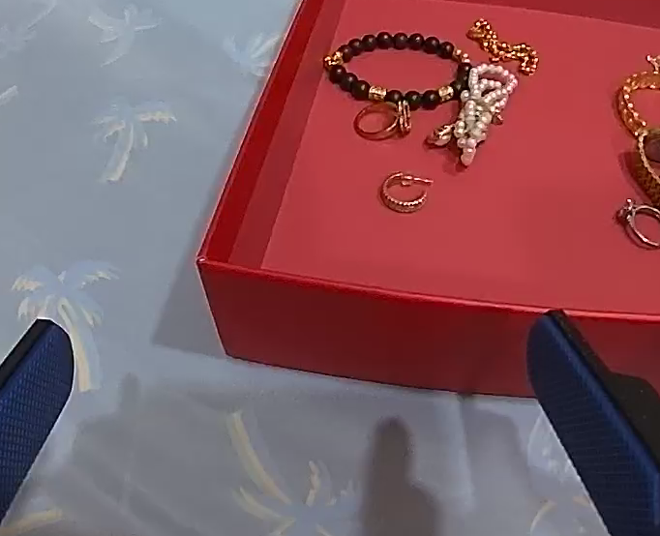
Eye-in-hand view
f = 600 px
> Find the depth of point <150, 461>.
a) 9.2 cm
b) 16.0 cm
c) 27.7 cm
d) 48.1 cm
b
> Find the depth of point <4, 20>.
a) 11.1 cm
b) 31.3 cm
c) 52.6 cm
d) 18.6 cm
b
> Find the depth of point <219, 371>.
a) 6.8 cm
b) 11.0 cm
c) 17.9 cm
c
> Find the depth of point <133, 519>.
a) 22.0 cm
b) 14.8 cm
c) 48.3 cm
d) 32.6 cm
b
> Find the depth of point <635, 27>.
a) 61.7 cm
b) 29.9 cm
b
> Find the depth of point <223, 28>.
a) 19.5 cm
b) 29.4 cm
b
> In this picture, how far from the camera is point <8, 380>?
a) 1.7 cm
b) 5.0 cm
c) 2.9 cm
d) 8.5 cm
d
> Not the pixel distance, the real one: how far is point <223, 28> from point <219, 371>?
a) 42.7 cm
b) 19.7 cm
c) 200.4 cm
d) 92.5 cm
b
